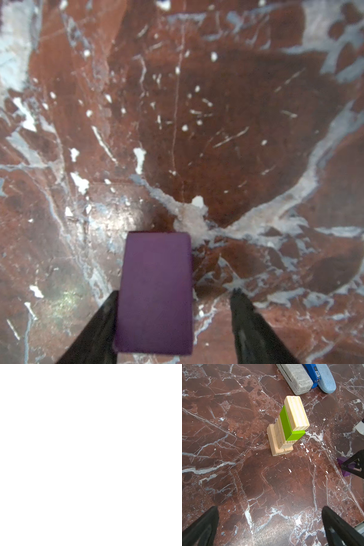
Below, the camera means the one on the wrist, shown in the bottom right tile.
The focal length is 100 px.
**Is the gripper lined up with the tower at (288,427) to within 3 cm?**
No.

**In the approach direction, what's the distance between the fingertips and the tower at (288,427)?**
~132 mm.

